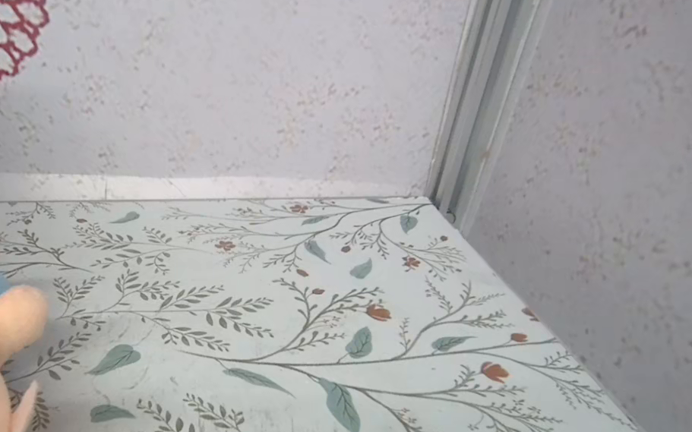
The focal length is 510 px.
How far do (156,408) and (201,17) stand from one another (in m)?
0.336

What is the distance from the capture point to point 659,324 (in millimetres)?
378

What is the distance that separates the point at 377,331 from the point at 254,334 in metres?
0.080

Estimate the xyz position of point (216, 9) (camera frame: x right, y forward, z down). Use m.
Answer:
(-0.116, 0.463, -0.167)

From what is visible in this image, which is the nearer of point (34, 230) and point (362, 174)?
point (34, 230)

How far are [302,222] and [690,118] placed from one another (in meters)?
0.249

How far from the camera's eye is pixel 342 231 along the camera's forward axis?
448mm

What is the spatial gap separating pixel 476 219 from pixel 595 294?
150mm

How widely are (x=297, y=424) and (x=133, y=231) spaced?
0.221 m

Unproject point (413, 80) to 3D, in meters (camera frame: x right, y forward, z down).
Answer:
(0.055, 0.540, -0.115)

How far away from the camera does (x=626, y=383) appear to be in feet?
1.296

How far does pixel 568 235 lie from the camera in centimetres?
45.1

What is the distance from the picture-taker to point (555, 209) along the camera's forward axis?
46.5cm

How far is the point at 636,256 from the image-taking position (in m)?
0.398

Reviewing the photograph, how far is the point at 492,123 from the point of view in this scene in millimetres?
529

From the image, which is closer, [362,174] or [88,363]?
[88,363]

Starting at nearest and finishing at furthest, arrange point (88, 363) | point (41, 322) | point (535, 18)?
point (41, 322), point (88, 363), point (535, 18)

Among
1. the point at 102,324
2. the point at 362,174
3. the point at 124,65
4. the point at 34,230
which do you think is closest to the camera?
the point at 102,324

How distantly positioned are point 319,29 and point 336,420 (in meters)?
0.345

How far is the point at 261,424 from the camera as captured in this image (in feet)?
0.825

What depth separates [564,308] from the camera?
44.8cm

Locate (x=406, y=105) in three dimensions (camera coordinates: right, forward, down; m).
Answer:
(0.050, 0.548, -0.095)

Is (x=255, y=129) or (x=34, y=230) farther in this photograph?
(x=255, y=129)
